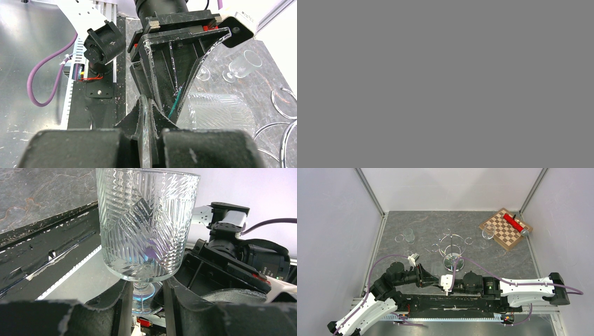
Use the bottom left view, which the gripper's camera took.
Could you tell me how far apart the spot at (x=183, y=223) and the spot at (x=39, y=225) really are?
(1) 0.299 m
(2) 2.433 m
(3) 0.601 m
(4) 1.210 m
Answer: 1
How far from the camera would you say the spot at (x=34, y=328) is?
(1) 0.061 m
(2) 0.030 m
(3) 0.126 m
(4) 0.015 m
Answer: 2
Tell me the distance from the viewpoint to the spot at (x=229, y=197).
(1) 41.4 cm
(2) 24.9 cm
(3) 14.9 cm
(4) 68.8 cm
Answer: 4
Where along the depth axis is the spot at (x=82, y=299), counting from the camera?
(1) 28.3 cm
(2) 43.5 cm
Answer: 2
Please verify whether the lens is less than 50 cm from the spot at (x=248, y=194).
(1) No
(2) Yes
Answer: 1
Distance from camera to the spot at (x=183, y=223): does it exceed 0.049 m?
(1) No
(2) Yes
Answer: 2
